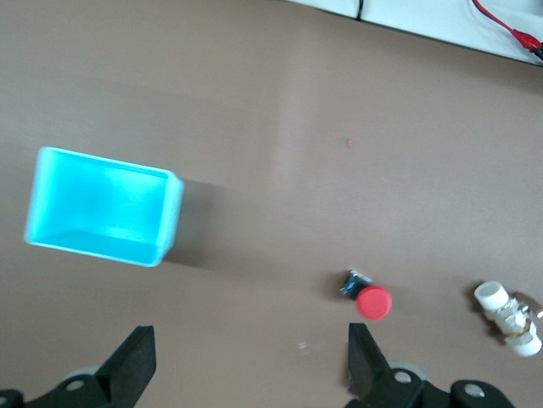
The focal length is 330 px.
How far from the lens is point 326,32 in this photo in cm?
42.0

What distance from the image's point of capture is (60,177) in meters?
0.382

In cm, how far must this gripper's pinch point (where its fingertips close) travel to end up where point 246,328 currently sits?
29.1

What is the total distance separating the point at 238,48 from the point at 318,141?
15.7cm

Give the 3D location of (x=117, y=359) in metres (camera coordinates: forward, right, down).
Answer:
(0.119, -0.057, 0.055)

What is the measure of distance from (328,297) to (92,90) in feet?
1.334

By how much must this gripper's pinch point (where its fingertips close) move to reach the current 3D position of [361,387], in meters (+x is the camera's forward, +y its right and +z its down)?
(-0.037, 0.044, 0.007)

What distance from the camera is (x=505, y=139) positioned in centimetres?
43.1

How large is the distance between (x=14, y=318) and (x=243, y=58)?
0.453 meters

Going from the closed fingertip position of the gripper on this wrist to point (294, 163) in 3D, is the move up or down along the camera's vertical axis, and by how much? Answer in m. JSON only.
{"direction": "up", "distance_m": 0.119}

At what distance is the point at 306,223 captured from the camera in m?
0.432

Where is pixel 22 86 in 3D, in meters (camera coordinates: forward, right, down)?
(0.416, -0.321, -0.155)

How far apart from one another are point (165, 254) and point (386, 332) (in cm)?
31.2

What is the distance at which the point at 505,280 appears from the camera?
1.441 feet

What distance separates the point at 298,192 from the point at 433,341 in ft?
0.896

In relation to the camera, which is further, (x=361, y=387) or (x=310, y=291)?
(x=310, y=291)

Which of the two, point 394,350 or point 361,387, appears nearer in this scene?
point 361,387

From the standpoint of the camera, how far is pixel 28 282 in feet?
1.403

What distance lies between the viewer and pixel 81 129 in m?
0.420

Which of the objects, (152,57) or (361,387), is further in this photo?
(152,57)

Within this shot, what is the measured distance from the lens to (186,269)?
0.431 m

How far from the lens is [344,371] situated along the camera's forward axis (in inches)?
17.40

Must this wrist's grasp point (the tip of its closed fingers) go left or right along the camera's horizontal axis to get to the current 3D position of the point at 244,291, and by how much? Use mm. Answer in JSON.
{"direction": "left", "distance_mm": 28}

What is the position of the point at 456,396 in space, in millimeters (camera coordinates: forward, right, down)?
(95, 53, 55)

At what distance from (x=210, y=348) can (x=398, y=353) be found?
25.3 cm
